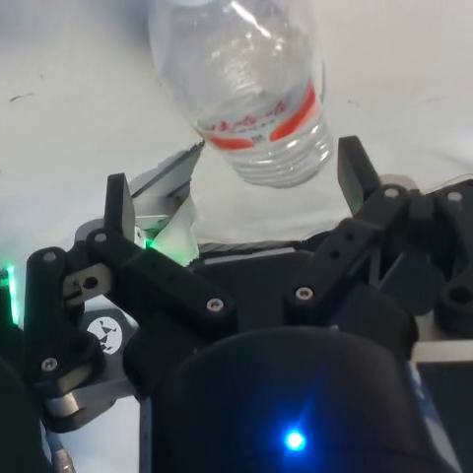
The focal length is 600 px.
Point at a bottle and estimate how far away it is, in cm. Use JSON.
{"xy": [239, 66], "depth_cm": 21.6}
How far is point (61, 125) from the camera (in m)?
0.383
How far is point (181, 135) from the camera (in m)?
0.431
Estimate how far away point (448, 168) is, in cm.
65.3
